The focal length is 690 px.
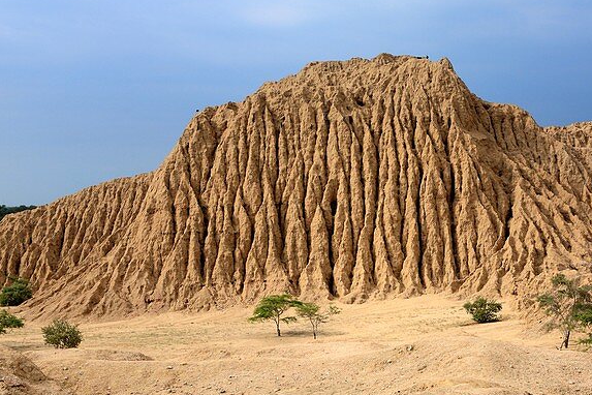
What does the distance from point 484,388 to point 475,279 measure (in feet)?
84.3

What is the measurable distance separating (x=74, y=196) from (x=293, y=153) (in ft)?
68.4

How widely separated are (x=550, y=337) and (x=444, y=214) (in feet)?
56.7

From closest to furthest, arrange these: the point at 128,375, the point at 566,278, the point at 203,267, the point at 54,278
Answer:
the point at 128,375, the point at 566,278, the point at 203,267, the point at 54,278

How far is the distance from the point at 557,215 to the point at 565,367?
27561mm

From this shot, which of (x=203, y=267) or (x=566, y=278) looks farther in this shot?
(x=203, y=267)

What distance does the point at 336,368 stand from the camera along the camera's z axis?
18.6 meters

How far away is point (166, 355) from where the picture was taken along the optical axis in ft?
80.3

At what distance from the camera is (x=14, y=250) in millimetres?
56307

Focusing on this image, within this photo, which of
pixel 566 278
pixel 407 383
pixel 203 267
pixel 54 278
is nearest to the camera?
pixel 407 383

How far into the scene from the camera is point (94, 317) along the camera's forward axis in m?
42.2

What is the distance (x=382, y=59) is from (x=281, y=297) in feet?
83.8

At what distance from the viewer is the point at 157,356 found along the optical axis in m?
24.3

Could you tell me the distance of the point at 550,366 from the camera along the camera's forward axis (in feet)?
49.9

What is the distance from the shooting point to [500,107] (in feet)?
166

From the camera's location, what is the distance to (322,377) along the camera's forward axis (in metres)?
18.1

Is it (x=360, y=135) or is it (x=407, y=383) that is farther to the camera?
(x=360, y=135)

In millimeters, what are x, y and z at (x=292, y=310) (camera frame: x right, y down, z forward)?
(-161, 6440, 39106)

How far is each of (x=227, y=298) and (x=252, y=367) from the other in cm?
2251

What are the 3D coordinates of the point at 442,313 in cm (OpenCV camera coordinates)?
(725, 574, 3313)

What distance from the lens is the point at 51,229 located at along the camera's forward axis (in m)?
56.7

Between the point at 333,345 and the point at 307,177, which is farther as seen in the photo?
the point at 307,177

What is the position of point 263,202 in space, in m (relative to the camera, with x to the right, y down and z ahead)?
(-1.97, 0.35, 45.18)
